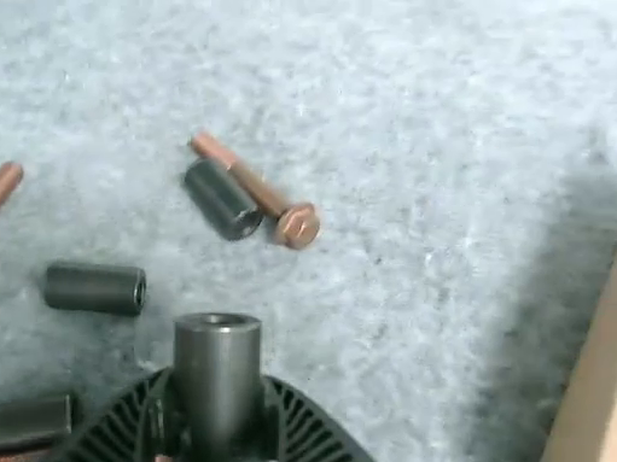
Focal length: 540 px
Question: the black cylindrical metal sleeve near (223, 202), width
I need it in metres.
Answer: 0.018 metres

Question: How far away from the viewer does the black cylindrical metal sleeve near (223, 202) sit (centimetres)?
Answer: 21.3 centimetres

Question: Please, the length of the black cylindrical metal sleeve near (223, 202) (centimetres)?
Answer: 3.8 centimetres

